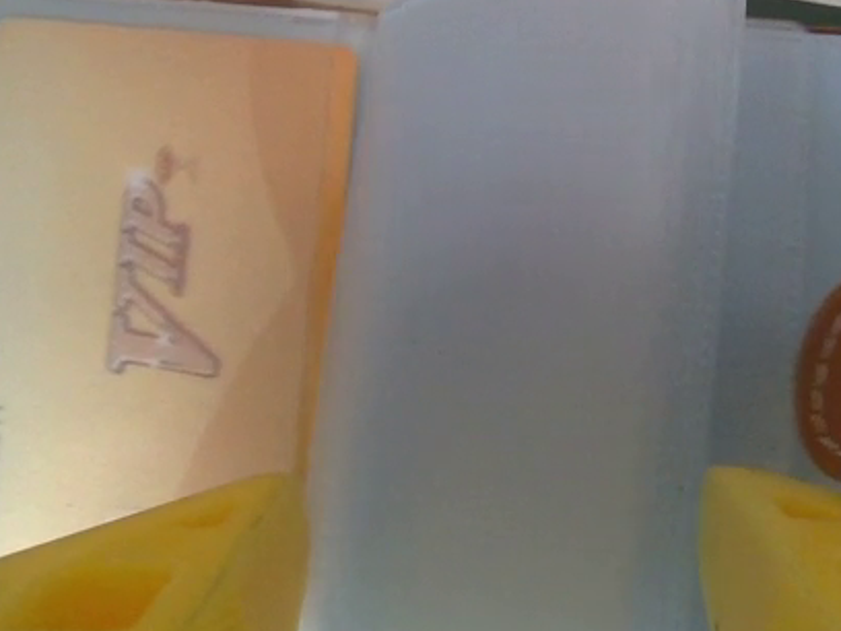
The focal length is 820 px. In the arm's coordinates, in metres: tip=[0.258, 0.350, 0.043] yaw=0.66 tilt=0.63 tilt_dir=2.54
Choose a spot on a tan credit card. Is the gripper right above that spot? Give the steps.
Tan credit card: at (147, 184)
Where the gripper would land: (523, 490)
Offset right in the picture ≈ -0.055 m
Offset up in the picture ≈ 0.042 m
Picture right, in the arm's axes = (cos(yaw), sin(yaw)) = (cos(0.66), sin(0.66)) = (0.790, 0.613)
Picture up, in the arm's axes = (-sin(yaw), cos(yaw)) = (-0.613, 0.790)
Move = offset right × picture right + offset up × picture up = -0.055 × (0.790, 0.613) + 0.042 × (-0.613, 0.790) = (-0.069, -0.001) m
Target = tip + move = (0.258, 0.350) + (-0.069, -0.001) = (0.189, 0.349) m
Distance to move = √((-0.069)² + (-0.001)²) = 0.069 m
Lined up (within 0.02 m)? 0.069 ≥ 0.02, so no
